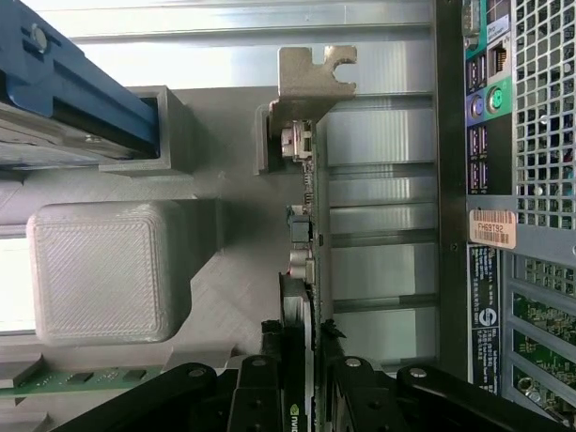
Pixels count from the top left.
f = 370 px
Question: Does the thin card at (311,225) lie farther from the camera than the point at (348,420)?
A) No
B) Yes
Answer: B) Yes

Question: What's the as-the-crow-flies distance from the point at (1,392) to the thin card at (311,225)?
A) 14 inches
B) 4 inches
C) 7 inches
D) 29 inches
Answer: C) 7 inches

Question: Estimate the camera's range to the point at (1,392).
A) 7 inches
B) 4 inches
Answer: A) 7 inches

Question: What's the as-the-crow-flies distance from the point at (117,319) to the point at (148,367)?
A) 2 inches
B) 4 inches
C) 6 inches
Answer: C) 6 inches

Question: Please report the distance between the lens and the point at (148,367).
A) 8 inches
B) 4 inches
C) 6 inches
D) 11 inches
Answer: A) 8 inches

